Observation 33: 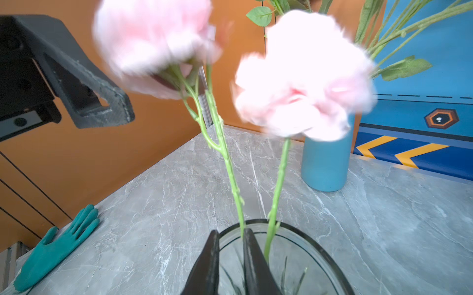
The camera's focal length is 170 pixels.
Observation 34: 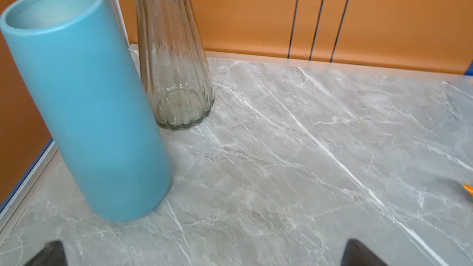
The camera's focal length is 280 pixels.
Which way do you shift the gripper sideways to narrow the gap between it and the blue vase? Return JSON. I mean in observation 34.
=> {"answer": "left"}
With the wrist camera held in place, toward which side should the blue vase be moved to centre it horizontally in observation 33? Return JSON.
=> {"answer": "left"}
